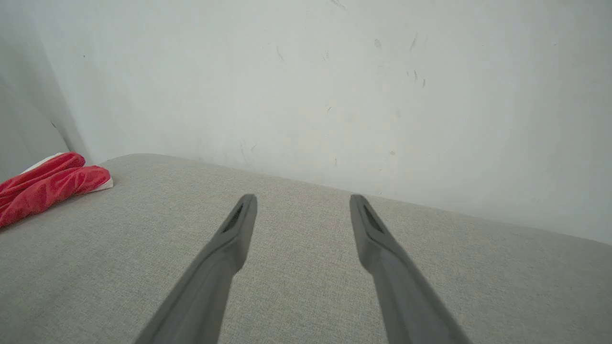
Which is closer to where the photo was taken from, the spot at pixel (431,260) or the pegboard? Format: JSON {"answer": null}
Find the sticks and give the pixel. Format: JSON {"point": null}
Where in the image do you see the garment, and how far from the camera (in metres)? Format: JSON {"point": [45, 184], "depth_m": 0.354}
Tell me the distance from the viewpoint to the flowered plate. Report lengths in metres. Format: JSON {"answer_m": null}
